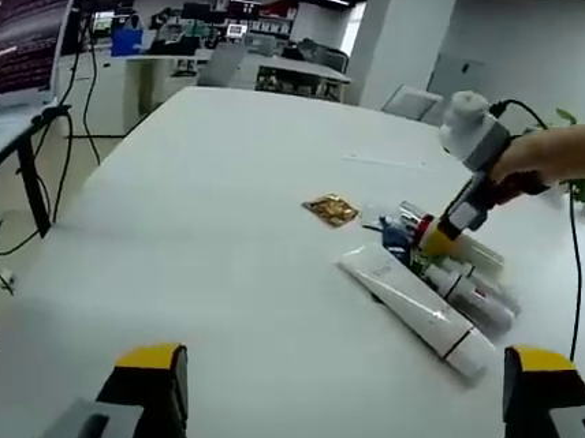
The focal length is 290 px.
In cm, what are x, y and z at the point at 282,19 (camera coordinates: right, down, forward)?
(-45.1, -450.6, 545.5)

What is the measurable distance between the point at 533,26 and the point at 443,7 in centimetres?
103.4

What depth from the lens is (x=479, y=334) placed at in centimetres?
20.9

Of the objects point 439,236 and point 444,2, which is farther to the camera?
point 444,2

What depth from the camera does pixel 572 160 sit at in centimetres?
17.9

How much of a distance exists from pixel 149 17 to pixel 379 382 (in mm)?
6957

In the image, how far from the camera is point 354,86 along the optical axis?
2.856 m

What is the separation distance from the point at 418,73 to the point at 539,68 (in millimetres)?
1352

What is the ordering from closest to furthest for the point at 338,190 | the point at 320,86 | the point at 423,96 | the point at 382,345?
the point at 382,345, the point at 338,190, the point at 423,96, the point at 320,86

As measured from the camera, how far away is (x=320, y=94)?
3.320 meters

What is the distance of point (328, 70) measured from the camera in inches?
110.16

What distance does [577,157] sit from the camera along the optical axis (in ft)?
0.568

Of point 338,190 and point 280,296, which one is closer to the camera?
point 280,296

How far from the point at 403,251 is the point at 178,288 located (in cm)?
26.4

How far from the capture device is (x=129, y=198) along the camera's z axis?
0.352 meters

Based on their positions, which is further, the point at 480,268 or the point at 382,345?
the point at 480,268

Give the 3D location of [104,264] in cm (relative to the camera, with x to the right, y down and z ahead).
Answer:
(-20.0, 4.5, 25.4)

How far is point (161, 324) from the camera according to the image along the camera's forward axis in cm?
21.8

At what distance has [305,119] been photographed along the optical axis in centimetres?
79.8

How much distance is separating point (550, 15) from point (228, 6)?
4.898 m

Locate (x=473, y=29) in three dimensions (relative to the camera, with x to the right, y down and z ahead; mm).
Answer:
(2125, -2441, 2502)

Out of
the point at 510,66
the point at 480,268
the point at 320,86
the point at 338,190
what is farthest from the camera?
the point at 320,86

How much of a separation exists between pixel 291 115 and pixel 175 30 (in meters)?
5.597
